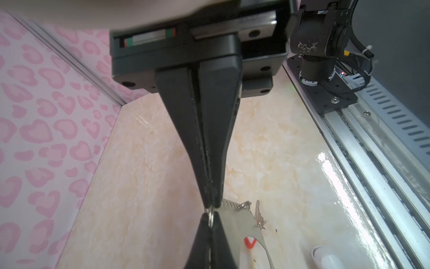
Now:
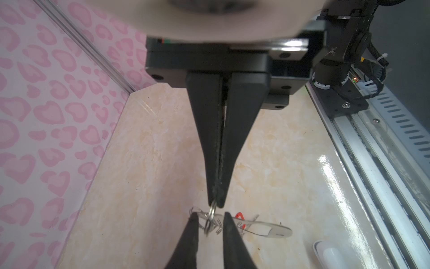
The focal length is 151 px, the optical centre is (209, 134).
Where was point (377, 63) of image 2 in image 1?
[363, 56]
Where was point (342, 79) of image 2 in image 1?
[329, 74]
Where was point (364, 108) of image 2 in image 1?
[353, 102]
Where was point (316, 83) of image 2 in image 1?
[303, 80]
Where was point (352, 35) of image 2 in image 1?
[331, 29]
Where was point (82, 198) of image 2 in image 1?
[73, 218]
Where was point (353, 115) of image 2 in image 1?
[343, 110]
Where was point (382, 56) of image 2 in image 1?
[367, 48]
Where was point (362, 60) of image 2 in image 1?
[347, 53]
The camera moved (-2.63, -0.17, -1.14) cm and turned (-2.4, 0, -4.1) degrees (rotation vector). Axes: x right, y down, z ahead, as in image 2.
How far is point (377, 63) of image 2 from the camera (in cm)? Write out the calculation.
Match in image 1: (363, 56)
Lens distortion: small, but non-square pixels can throw off triangulation
Depth ≈ 34.4 cm
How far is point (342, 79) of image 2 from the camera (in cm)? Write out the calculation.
Match in image 1: (329, 74)
Lens distortion: small
With the camera's turn undone = (329, 74) rotated by (2.4, 0, 4.1) degrees = (335, 76)
Parallax in x = 335 − 342 = -7 px, too small to triangulate
Depth ≈ 33.3 cm
